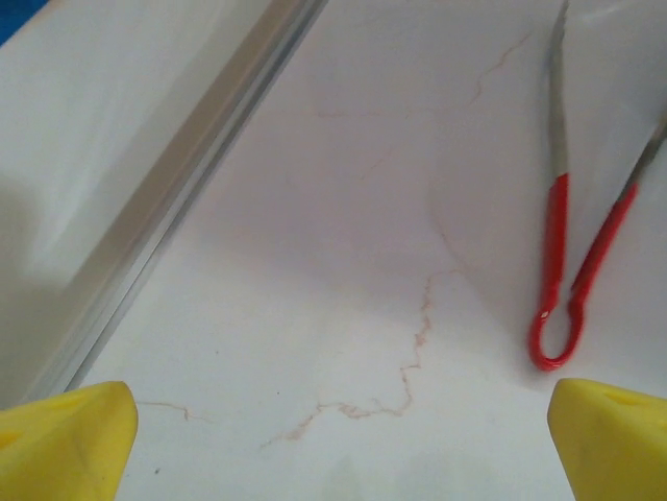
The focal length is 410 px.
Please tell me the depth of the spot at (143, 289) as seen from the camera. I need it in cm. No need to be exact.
Approximately 30 cm
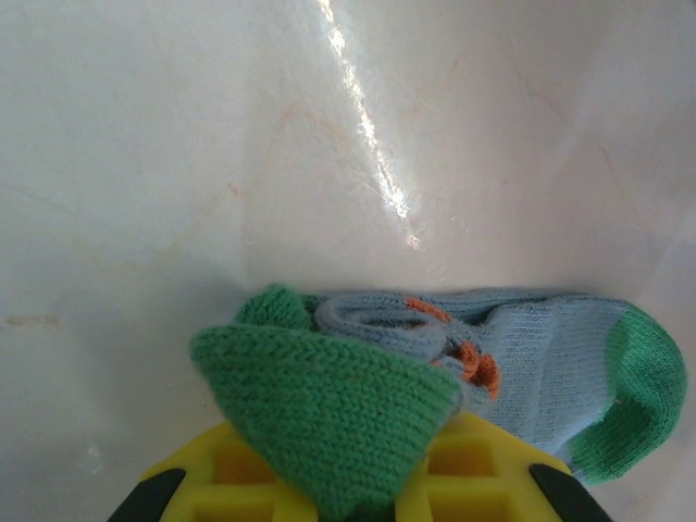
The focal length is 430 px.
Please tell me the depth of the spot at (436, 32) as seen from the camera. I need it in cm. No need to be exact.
Approximately 9 cm
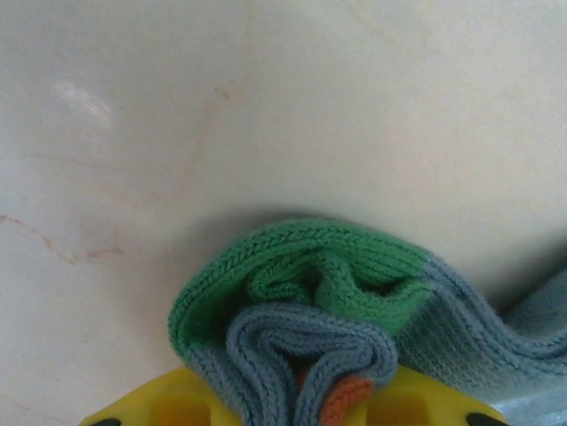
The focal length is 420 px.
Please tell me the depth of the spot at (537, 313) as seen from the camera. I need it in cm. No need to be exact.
Approximately 8 cm
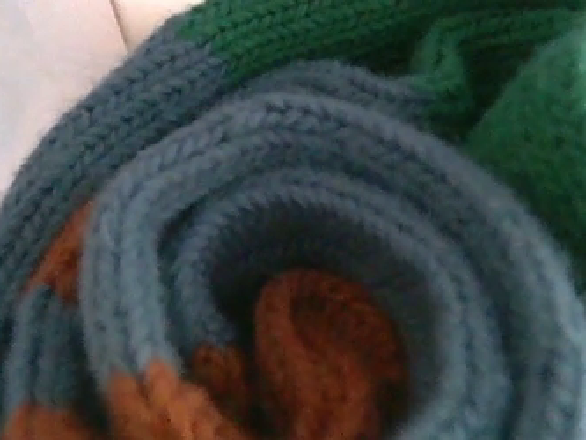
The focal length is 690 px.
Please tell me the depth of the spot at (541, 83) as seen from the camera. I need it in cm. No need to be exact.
Approximately 6 cm
